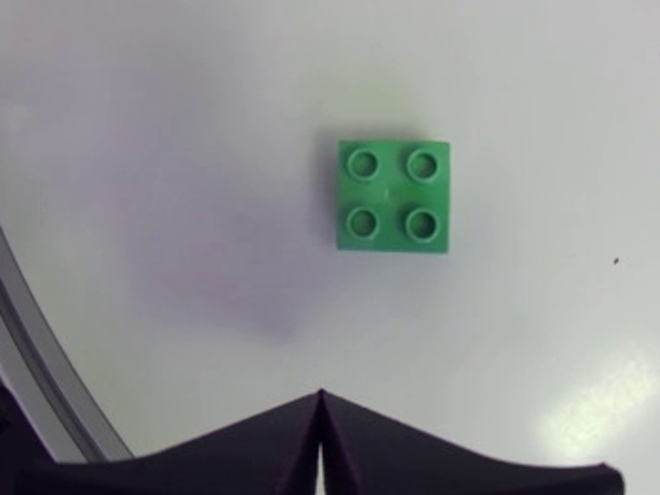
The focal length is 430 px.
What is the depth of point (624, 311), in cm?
12.1
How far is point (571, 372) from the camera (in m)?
0.128
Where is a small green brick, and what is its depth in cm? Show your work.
Pixel: (391, 188)
Edges: (336, 194), (448, 198)
Span in pixels = √((448 − 336)² + (198 − 194)²) = 112 px
Actual span ≈ 3.1 cm
Depth = focal length × actual span / span in pixels = 430 × 3.1 / 112 = 11.9 cm
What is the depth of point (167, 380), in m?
0.158
